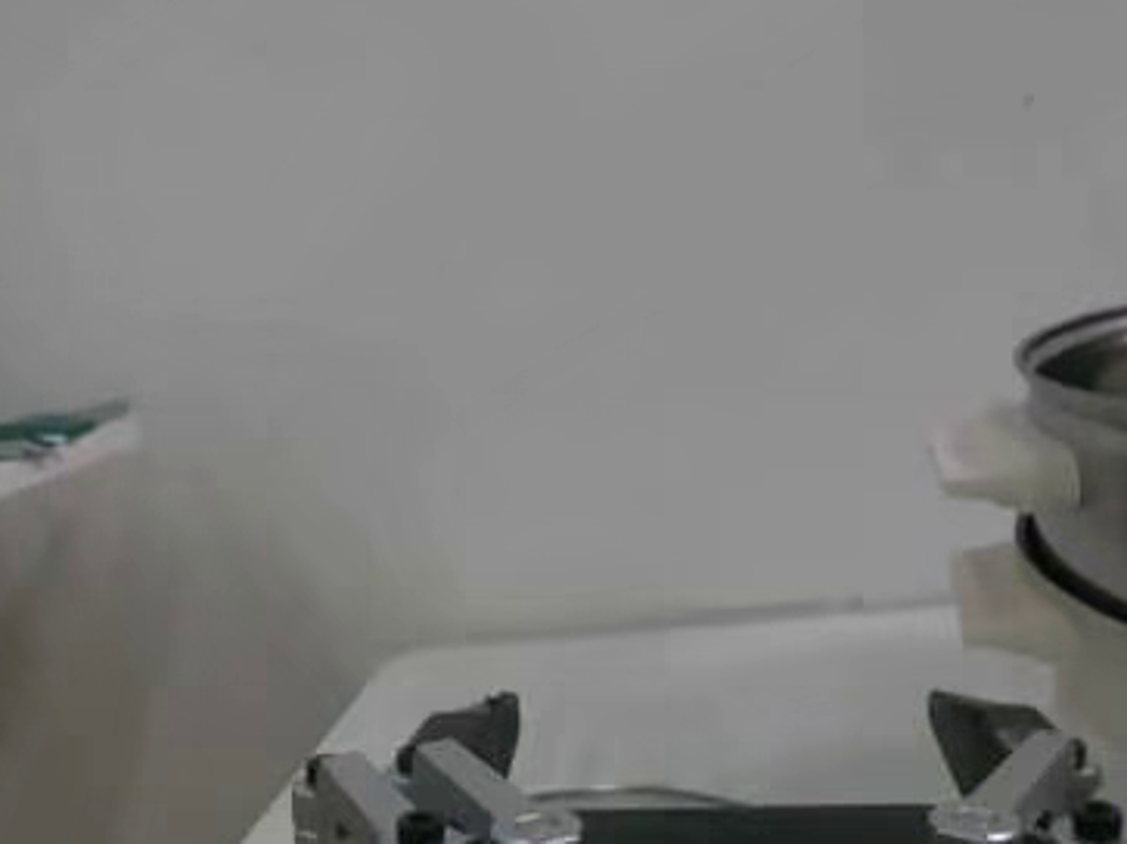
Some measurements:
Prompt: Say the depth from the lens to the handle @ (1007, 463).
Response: 34.5 centimeters

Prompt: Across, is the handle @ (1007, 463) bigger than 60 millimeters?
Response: no

